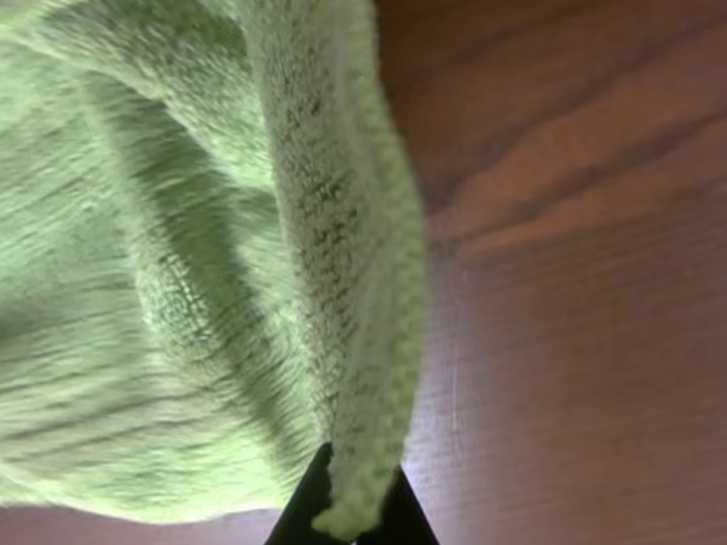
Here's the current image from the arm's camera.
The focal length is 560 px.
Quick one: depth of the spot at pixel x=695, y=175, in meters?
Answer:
0.172 meters
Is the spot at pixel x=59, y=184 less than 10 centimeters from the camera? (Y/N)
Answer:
N
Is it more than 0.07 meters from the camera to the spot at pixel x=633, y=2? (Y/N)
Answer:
Y
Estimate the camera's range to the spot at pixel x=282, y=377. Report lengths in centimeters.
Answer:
17.6 centimeters
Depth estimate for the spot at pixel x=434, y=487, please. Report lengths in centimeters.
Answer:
21.9 centimeters
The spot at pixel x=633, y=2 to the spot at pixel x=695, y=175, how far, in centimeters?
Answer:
5.5 centimeters
